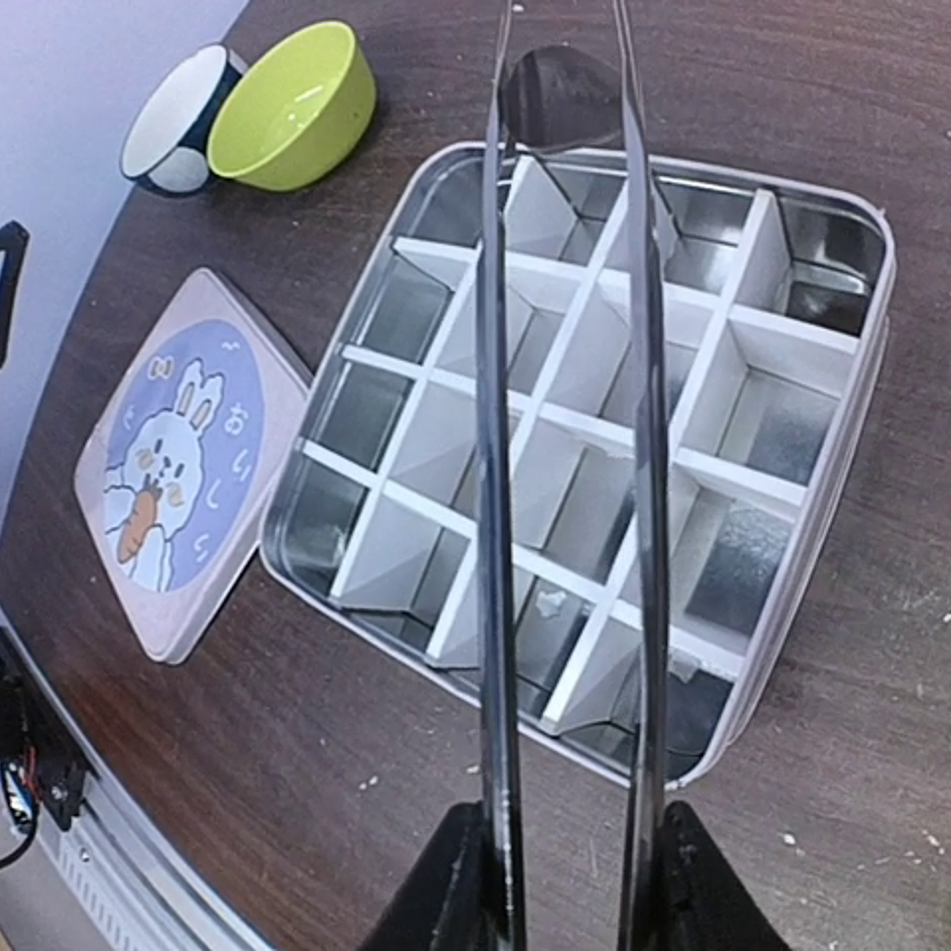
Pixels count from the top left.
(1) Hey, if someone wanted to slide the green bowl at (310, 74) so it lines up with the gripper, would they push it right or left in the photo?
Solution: right
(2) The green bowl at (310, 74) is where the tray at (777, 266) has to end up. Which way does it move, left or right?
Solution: left
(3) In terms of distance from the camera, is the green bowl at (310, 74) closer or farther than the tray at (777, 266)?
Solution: farther
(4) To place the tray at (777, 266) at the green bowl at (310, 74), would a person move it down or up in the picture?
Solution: up
